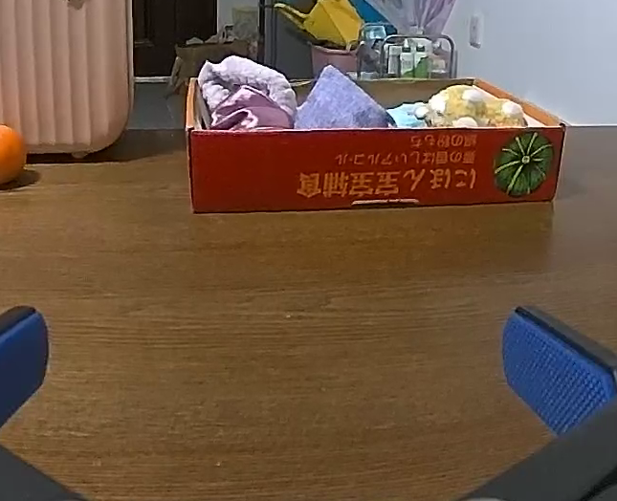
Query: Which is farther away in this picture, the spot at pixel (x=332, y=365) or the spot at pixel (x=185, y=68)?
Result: Of the spot at pixel (x=332, y=365) and the spot at pixel (x=185, y=68), the one sitting further away is the spot at pixel (x=185, y=68).
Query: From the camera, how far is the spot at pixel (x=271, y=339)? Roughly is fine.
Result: The camera is separated from the spot at pixel (x=271, y=339) by 16 inches.
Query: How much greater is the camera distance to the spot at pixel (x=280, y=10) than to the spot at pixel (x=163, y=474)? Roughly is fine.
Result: Taking the spot at pixel (x=163, y=474) as the reference, the spot at pixel (x=280, y=10) is farther away by 104 inches.
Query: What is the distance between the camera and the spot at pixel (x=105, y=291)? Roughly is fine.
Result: Seen from the camera, the spot at pixel (x=105, y=291) lies at a depth of 18 inches.
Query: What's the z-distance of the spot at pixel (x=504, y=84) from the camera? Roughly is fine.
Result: By my estimate, the spot at pixel (x=504, y=84) is 74 inches from the camera.
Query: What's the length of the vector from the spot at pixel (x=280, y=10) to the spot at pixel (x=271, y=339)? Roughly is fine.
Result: Taking depth into account, the spot at pixel (x=280, y=10) and the spot at pixel (x=271, y=339) are 108 inches apart.
